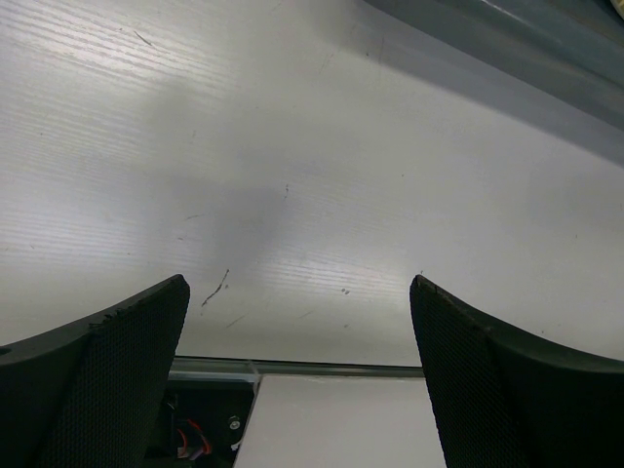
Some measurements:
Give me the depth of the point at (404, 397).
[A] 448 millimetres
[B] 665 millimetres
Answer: A
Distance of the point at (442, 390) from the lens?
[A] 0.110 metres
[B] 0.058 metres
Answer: A
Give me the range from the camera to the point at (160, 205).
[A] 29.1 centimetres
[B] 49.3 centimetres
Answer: A
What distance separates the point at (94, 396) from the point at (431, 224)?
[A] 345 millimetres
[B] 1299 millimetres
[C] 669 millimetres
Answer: A
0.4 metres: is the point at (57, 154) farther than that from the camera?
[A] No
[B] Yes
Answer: A
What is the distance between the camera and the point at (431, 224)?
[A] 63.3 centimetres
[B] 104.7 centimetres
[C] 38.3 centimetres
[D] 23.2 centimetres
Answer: C
